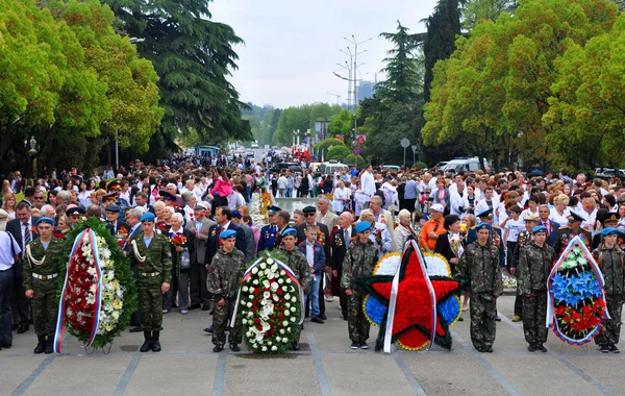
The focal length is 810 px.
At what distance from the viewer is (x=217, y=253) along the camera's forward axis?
10.6 m

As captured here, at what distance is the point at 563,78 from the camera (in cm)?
3167

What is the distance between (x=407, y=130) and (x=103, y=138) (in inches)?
1021

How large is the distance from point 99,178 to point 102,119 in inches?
157

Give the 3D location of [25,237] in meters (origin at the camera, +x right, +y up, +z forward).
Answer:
(-4.29, -0.58, 12.09)

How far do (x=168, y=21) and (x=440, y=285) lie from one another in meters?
50.9

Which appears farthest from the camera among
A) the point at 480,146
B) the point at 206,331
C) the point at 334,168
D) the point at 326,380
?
the point at 480,146

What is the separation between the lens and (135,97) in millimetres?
43062

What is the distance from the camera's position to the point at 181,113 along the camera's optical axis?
54844 mm

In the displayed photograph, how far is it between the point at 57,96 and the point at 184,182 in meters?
12.2

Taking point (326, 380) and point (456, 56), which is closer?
point (326, 380)

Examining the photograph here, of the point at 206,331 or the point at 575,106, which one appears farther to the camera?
the point at 575,106

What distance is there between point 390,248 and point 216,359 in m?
3.90

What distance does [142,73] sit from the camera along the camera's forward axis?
46.0m

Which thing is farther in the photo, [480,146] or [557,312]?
[480,146]

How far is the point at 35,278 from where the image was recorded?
1040 centimetres

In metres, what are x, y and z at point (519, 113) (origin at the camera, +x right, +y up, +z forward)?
(9.31, 3.82, 36.44)

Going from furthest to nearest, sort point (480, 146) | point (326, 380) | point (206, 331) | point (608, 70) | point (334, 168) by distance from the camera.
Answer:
point (480, 146) > point (334, 168) > point (608, 70) > point (206, 331) > point (326, 380)

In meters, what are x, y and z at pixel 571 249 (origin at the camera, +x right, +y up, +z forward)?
(3.43, -0.68, 10.73)

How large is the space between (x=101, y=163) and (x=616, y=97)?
41255 mm

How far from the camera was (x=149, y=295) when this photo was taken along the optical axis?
10.4 meters

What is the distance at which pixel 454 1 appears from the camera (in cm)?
6322

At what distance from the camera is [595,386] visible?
9.13m
